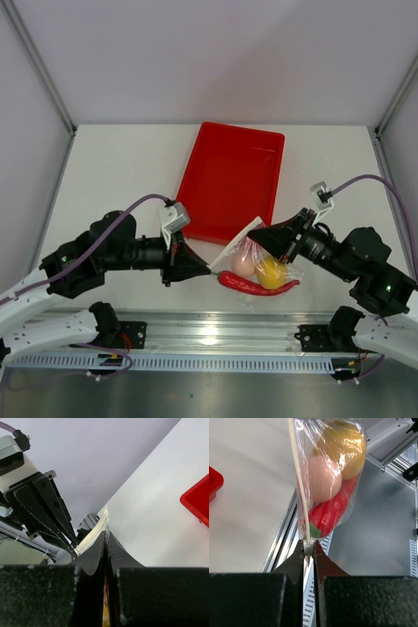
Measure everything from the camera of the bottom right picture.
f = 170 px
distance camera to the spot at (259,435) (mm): 539
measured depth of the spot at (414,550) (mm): 663
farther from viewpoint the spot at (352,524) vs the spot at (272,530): spot at (352,524)
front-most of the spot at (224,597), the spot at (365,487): spot at (224,597)
